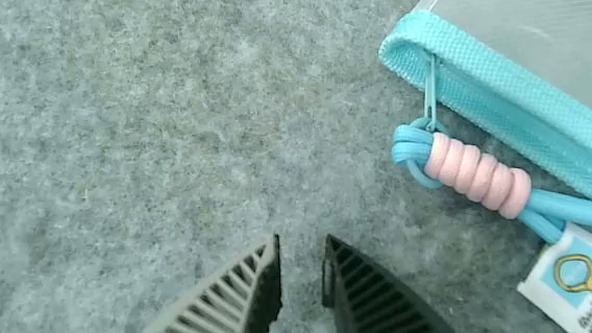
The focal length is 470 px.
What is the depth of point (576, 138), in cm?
13.7
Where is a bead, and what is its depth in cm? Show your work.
Location: (474, 171)
Edge pixels: (430, 152), (526, 200)
Apparent size = sqrt((526 - 430)^2 + (200 - 152)^2) = 107 px
Actual size: about 3.2 cm
Depth = focal length * actual size / apparent size = 470 * 3.2 / 107 = 14.1 cm
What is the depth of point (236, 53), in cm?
17.3
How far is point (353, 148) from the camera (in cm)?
16.1
